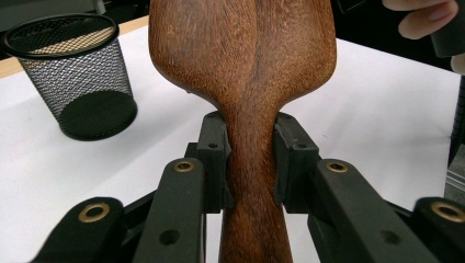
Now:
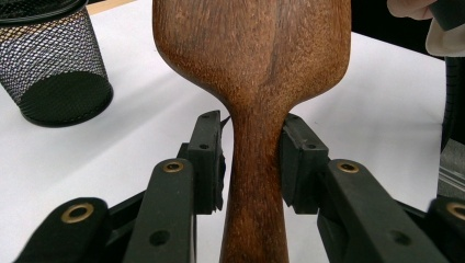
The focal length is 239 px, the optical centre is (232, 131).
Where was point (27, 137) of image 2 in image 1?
[65, 150]
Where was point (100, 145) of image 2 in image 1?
[127, 157]
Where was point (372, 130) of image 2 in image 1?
[380, 143]
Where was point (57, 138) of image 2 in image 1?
[90, 151]
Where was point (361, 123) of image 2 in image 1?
[369, 136]
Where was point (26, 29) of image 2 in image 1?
[72, 59]
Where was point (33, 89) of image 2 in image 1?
[69, 107]
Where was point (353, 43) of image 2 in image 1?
[362, 57]
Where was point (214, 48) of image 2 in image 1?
moved
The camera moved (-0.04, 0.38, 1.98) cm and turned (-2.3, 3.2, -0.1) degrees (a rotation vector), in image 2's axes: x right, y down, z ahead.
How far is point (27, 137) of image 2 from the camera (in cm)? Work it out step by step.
Same point in image 1: (65, 150)
Lens distortion: small
Corrected for the turn = (65, 150) rotated by (2.3, -3.2, 0.1) degrees = (45, 141)
Disparity in x = 45 - 27 = 18 px
Pixels from centre = 45 - 232 = -187 px
Depth = (focal length * move right - pixels from centre * move ahead) / disparity = (239 * (-0.04) - (-187) * 1.98) / 18 = (-9.56 - (-370.26)) / 18 = 360.7 / 18 = 20.0 cm
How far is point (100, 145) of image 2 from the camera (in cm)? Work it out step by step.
Same point in image 1: (127, 157)
Lens distortion: small
Corrected for the turn = (127, 157) rotated by (2.3, -3.2, 0.1) degrees = (111, 148)
Disparity in x = 111 - 100 = 11 px
Pixels from centre = 111 - 232 = -121 px
Depth = (focal length * move right - pixels from centre * move ahead) / disparity = (239 * (-0.04) - (-121) * 1.98) / 11 = (-9.56 - (-239.58)) / 11 = 230.02 / 11 = 20.9 cm
